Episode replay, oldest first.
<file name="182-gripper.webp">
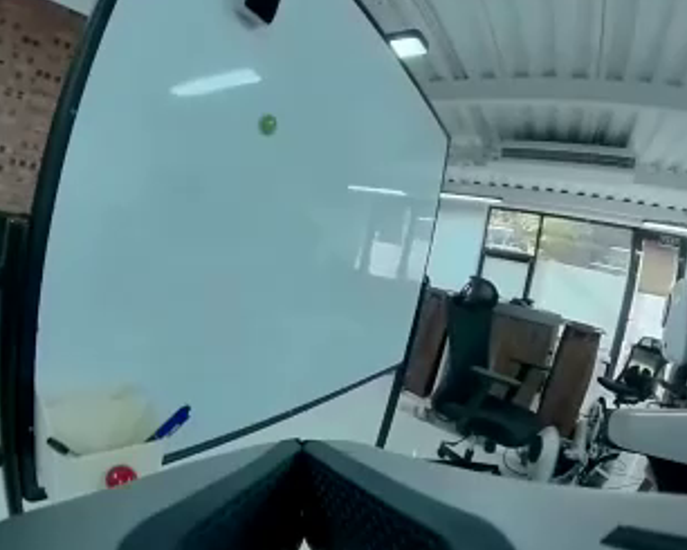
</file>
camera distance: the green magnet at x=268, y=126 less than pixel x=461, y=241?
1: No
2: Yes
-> 2
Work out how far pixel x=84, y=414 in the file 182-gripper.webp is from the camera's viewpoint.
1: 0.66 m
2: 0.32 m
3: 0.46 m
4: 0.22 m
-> 2
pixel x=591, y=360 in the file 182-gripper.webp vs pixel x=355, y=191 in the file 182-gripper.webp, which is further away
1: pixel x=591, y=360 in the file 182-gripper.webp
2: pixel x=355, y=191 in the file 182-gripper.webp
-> 1
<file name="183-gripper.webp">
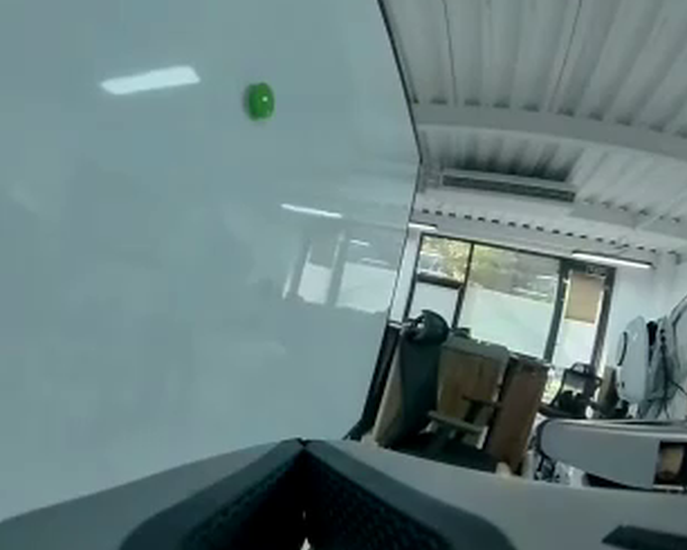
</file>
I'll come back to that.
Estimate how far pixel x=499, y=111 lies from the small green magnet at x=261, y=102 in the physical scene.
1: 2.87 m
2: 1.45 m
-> 1
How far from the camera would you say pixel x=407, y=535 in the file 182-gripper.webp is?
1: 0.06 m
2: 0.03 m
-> 1
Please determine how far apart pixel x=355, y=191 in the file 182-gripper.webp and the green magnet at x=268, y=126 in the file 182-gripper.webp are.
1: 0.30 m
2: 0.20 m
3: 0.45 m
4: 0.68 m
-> 1
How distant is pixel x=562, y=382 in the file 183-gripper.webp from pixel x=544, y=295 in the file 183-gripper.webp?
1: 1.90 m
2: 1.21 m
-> 2
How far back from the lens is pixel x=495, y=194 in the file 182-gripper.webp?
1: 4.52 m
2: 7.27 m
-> 1
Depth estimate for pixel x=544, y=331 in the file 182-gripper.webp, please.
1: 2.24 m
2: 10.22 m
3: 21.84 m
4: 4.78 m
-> 1
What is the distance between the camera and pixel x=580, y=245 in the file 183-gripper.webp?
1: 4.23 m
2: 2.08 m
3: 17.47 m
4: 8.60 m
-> 1
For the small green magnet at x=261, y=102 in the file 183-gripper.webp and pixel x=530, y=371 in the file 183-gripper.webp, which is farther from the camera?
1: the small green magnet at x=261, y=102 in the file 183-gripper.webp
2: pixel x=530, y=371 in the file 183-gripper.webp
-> 2
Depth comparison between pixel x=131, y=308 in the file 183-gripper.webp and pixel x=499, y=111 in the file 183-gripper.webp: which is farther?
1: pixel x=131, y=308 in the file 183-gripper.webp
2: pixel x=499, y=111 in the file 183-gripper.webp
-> 2
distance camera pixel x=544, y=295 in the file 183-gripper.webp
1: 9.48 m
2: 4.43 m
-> 2
